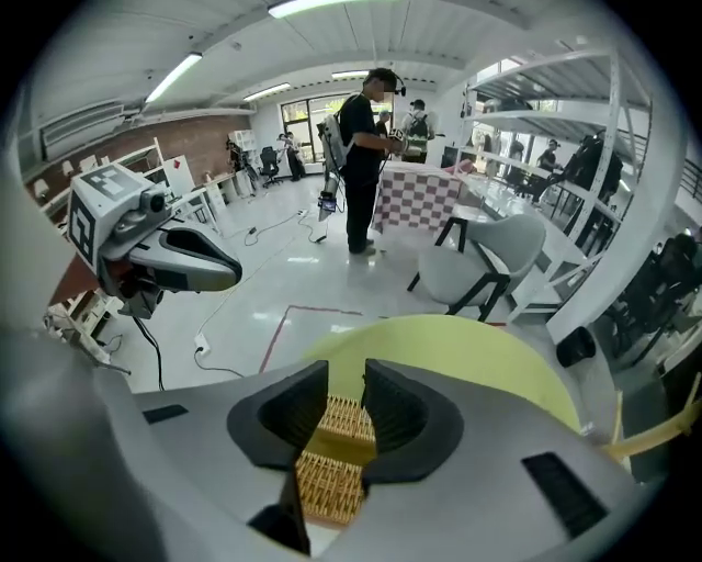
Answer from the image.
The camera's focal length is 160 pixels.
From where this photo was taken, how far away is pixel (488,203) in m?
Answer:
2.08m
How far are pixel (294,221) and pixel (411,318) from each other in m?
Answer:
2.44m
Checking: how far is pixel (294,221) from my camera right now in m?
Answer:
2.36m
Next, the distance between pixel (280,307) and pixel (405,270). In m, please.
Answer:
1.12m
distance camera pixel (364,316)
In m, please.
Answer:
1.15m
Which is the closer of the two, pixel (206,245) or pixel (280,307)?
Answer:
pixel (206,245)
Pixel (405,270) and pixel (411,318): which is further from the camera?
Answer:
pixel (405,270)
